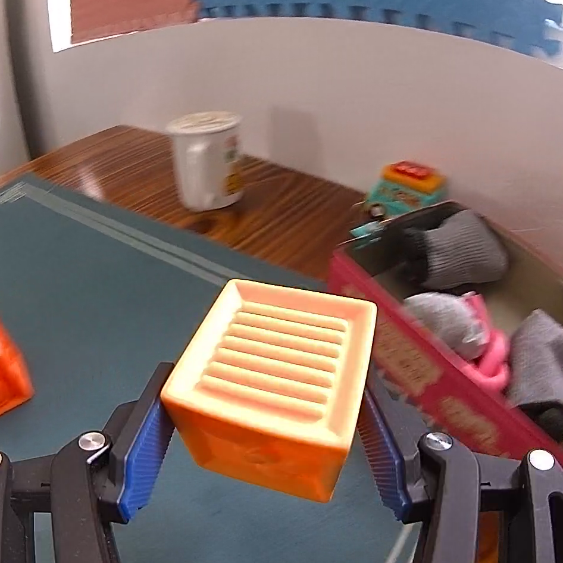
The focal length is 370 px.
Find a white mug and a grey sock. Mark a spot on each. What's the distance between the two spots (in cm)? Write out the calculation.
White mug: at (208, 178), depth ~ 39.4 cm
Grey sock: at (466, 254), depth ~ 27.9 cm
Difference in the image plane ~ 25.1 cm
Depth difference = 39.4 - 27.9 = 11.5 cm
Total distance = sqrt(difference in the image plane**2 + depth difference**2) = sqrt(25.1**2 + 11.5**2) = 27.6 cm
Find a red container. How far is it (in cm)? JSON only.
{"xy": [413, 361], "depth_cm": 20.8}
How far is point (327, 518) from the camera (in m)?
0.167
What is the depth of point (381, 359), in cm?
24.0
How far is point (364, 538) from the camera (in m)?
0.155
